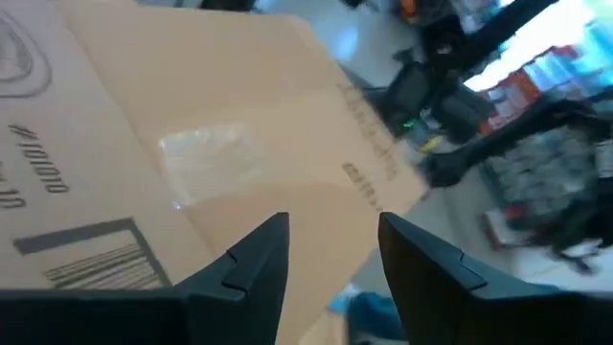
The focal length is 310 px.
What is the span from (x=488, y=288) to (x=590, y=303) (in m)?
0.023

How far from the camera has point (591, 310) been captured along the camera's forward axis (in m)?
0.035

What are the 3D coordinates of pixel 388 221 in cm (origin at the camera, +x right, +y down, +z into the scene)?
(2.5, 1.5, 9.9)

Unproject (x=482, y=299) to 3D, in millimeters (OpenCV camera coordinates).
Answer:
(31, 22, 54)

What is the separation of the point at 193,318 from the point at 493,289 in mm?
53

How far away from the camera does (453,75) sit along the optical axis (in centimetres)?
42.1

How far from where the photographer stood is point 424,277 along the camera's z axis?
0.242 ft

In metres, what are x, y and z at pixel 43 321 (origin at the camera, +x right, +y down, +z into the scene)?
(-0.030, 0.017, 0.035)

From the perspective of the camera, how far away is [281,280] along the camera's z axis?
0.280ft

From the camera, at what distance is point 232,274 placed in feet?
0.207

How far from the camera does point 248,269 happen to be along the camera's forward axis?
2.58 inches

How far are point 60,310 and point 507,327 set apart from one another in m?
0.061

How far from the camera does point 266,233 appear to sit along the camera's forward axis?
0.086 meters

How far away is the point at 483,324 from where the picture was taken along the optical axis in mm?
53

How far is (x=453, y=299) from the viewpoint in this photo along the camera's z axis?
0.205ft
